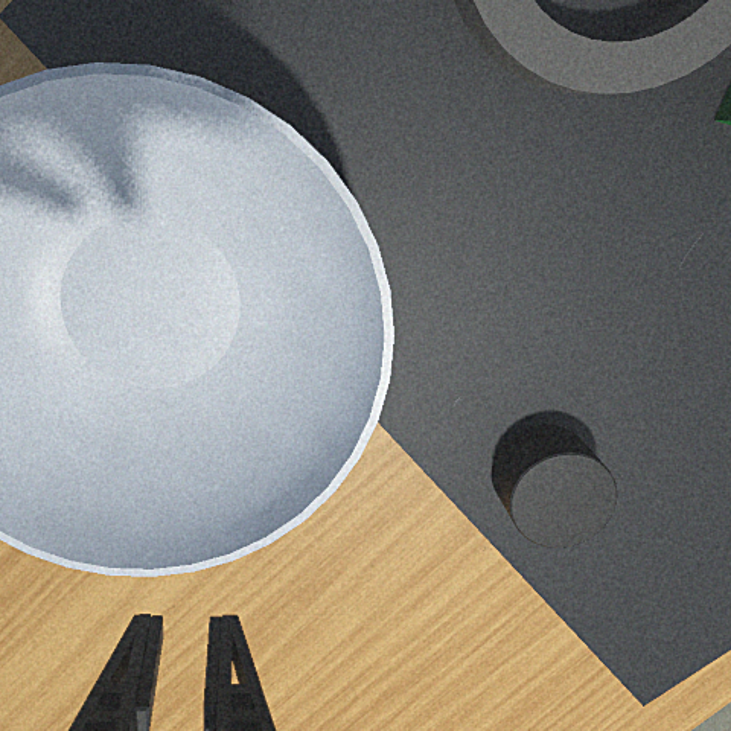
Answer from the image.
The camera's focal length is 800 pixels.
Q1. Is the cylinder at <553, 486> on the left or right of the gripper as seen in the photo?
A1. right

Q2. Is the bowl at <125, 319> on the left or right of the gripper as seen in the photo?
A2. left

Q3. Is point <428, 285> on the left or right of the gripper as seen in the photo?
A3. right

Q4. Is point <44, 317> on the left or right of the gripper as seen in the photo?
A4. left

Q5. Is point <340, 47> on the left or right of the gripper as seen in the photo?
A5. right

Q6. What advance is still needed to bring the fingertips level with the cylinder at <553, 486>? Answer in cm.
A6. 13.9

